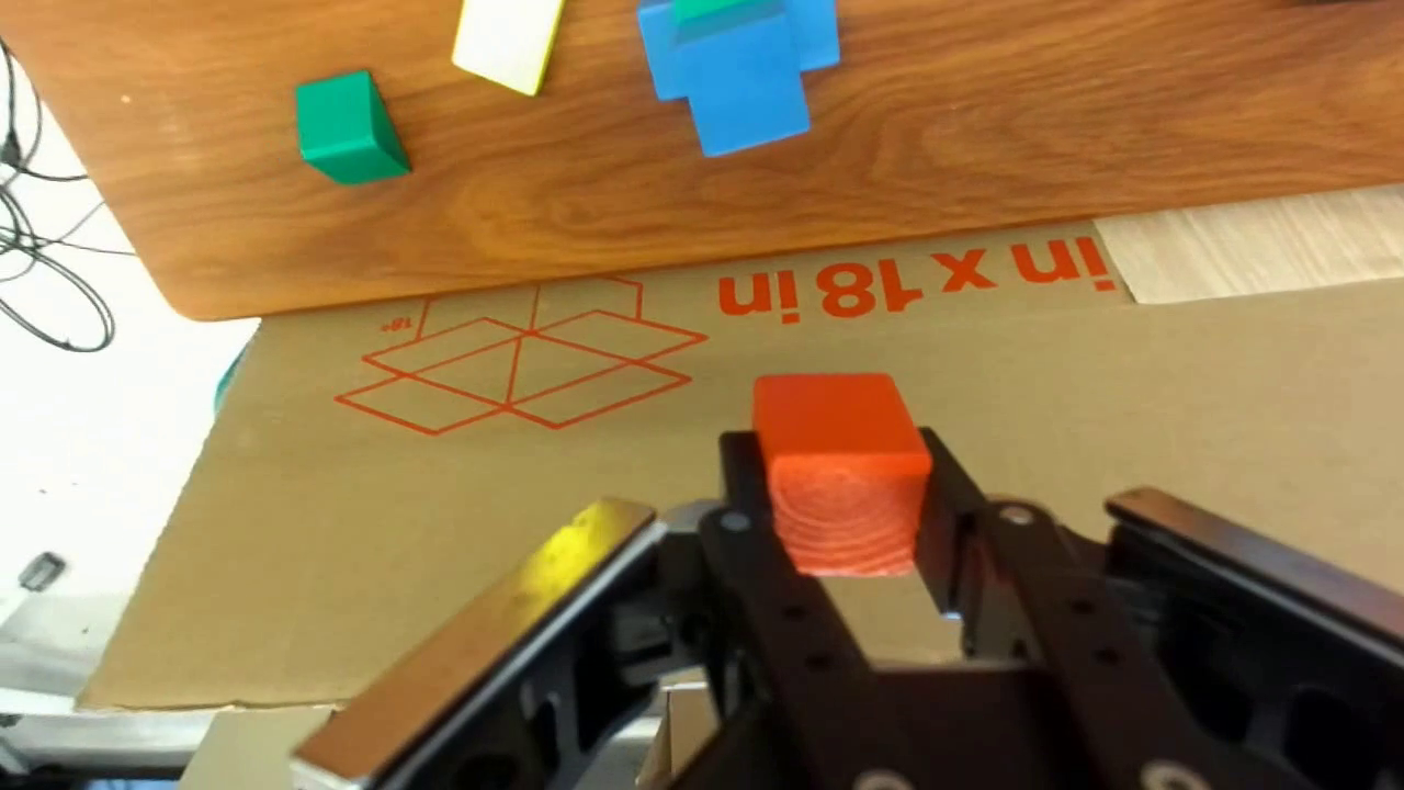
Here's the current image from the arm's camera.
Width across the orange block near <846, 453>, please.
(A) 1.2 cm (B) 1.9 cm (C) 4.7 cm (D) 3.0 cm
D
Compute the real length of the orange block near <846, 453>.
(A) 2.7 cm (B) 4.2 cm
B
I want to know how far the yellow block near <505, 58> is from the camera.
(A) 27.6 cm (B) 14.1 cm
A
